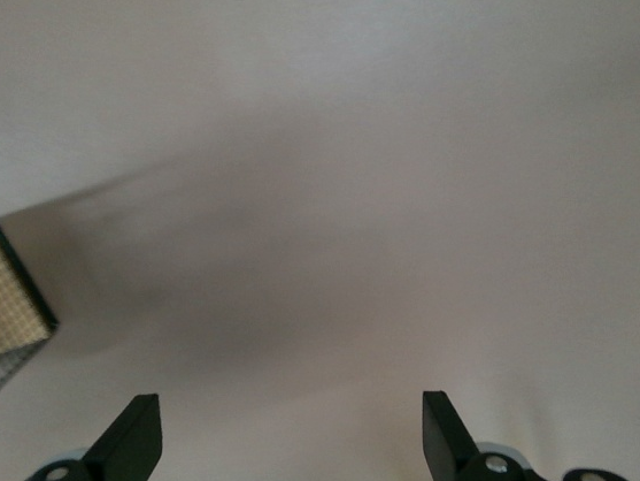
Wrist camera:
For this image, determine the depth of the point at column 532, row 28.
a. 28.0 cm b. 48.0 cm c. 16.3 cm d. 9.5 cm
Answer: b. 48.0 cm
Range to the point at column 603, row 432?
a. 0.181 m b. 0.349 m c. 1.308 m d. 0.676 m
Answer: d. 0.676 m
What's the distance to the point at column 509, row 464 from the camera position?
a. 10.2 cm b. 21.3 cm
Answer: a. 10.2 cm
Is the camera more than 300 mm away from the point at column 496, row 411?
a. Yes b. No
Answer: a. Yes
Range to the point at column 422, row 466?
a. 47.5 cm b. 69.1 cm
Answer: b. 69.1 cm
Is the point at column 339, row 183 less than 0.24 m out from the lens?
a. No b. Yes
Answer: a. No
